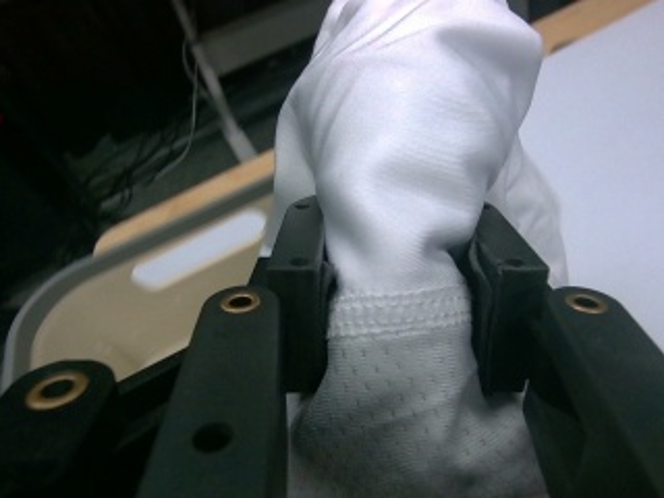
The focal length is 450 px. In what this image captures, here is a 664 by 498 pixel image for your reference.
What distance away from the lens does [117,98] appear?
5.938ft

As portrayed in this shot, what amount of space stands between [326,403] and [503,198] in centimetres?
6.9

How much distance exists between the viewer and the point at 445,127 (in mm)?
90

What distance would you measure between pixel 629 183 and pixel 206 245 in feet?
0.988

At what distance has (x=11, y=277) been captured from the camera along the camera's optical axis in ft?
4.492

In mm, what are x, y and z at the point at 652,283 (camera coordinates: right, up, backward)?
(195, -21, -261)

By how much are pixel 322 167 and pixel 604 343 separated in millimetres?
62

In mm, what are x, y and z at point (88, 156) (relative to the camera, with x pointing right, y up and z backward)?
(-1022, 388, -1946)

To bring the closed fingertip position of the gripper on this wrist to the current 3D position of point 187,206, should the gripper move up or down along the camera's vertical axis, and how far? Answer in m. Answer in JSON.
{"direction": "up", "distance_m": 0.044}

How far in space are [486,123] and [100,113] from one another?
2045 millimetres

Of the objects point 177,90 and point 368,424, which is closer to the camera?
point 368,424

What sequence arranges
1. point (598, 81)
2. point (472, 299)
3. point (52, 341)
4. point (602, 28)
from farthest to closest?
point (602, 28)
point (598, 81)
point (52, 341)
point (472, 299)

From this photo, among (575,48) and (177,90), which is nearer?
(575,48)

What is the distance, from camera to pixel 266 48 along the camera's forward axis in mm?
1702

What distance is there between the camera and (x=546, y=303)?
0.243 ft

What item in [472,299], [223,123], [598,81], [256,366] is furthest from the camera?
[223,123]

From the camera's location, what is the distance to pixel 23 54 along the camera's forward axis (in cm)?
159.5

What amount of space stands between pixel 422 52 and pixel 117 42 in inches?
74.79

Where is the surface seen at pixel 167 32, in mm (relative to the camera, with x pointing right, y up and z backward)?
(-572, 756, -1596)

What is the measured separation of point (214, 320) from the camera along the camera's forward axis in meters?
0.071

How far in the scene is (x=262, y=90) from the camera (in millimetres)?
2026

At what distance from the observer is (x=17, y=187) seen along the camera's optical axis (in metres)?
1.276

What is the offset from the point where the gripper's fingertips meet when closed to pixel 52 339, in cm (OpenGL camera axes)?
(-16.1, -4.5, -13.1)

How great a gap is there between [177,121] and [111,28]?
1.289ft

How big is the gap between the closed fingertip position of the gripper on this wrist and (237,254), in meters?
0.191

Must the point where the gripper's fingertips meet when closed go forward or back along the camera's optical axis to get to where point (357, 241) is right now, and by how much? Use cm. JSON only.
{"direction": "back", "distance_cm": 2.3}
